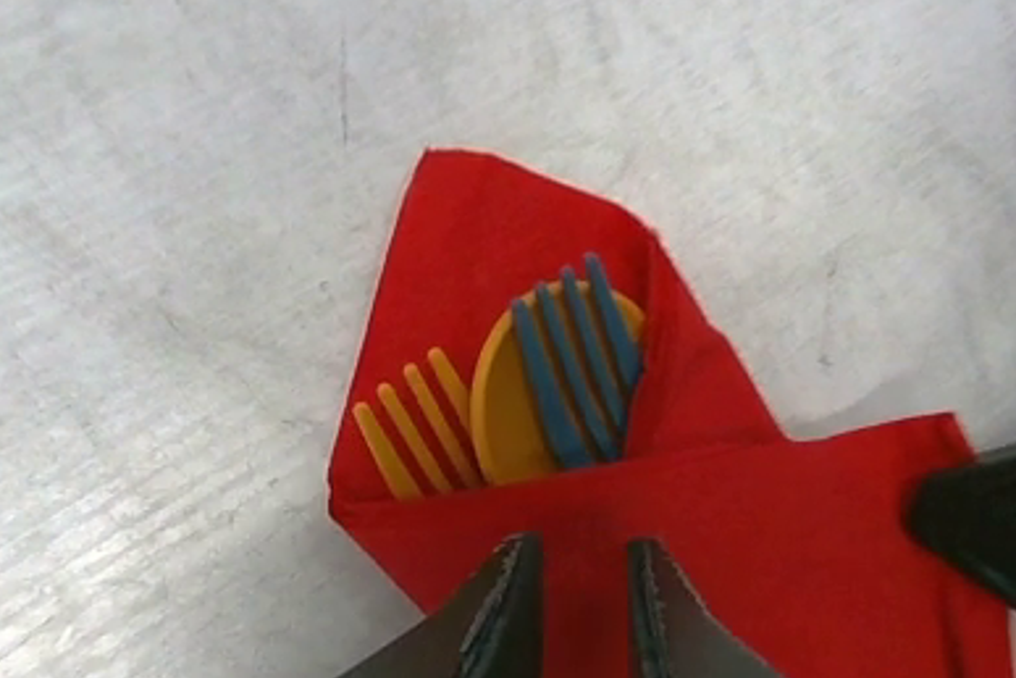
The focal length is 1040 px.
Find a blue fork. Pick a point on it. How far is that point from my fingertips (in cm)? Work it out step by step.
Where the fingertips would meet: pixel (587, 556), depth ≈ 14.9 cm
Blue fork: pixel (571, 387), depth ≈ 17.3 cm
Forward = object depth - fingertip depth = 17.3 - 14.9 = 2.4 cm
Right of the fingertips ≈ -0.4 cm
Down from the fingertips ≈ -2.5 cm
Straight-line distance = √(forward² + right² + down²) = √(2.4² + (-0.4)² + (-2.5)²) = 3.5 cm
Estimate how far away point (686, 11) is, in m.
0.204
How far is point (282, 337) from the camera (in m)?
0.173
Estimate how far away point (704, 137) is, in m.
0.202
